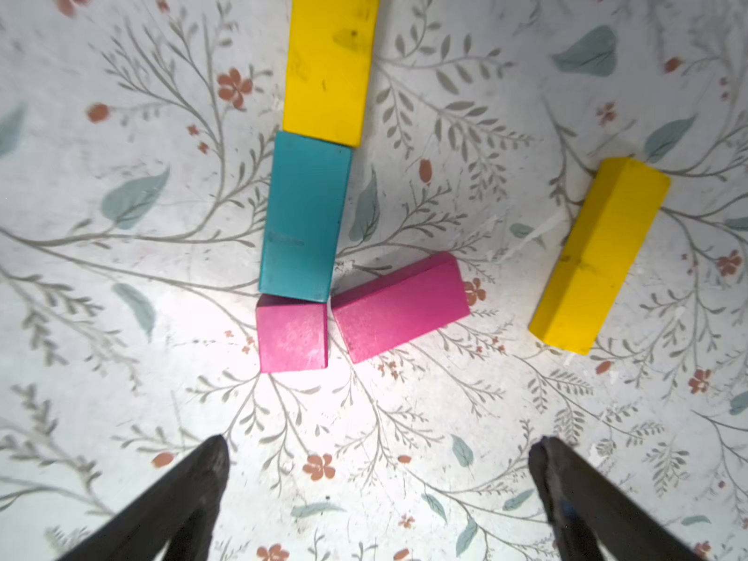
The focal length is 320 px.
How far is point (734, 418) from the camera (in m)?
0.226
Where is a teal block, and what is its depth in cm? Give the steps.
Location: (309, 176)
Opposite edges: (267, 211), (340, 223)
Size in pixels = √((340 − 267)² + (223 − 211)²) = 74 px
Actual size ≈ 2.7 cm
Distance from the camera = focal length × actual size / size in pixels = 320 × 2.7 / 74 = 11.7 cm
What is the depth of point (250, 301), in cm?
14.2
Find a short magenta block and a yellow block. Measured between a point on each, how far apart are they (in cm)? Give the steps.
Short magenta block: pixel (390, 310), depth ≈ 14.1 cm
Yellow block: pixel (627, 193), depth ≈ 14.7 cm
Difference in the image plane ≈ 12.2 cm
Depth difference = 14.7 − 14.1 = 0.6 cm
Distance = √(difference in the image plane² + depth difference²) = √(12.2² + 0.6²) = 12.2 cm
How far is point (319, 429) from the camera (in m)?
0.164
